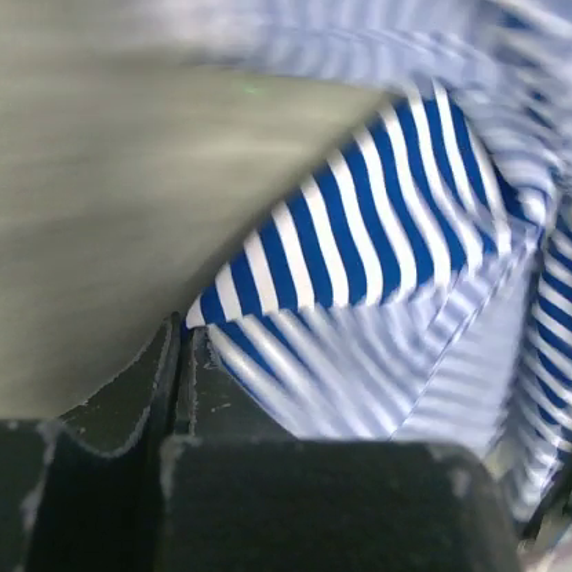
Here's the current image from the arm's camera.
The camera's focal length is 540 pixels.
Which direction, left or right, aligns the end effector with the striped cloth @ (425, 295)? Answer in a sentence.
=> From the hand's current position, the striped cloth @ (425, 295) is to the right.
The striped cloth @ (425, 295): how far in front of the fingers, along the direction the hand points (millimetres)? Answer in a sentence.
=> Ignoring sideways offset, the striped cloth @ (425, 295) is ahead of the fingertips along the approach axis by 39 millimetres.
